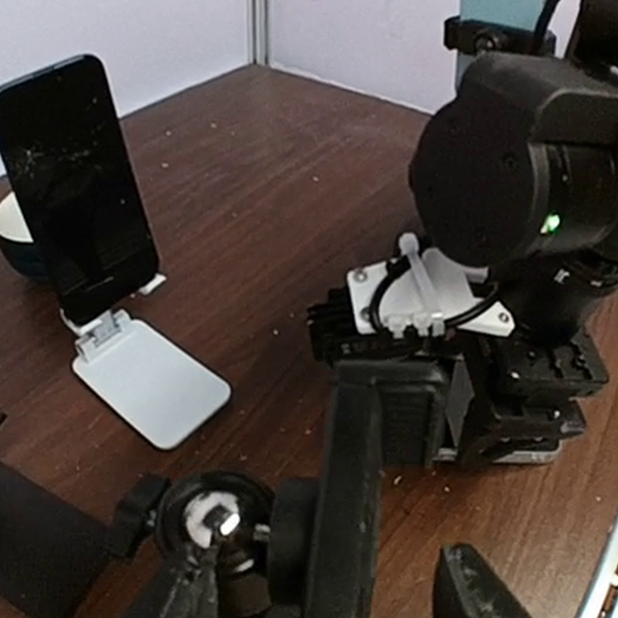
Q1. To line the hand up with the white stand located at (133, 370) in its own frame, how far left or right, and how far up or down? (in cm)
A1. left 13.4; down 12.8

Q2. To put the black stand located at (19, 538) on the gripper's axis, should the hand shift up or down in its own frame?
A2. down

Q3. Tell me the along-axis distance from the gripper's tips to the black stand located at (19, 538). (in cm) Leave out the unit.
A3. 12.3

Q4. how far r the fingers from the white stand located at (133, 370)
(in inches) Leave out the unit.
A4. 12.4

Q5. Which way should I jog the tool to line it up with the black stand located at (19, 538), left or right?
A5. left

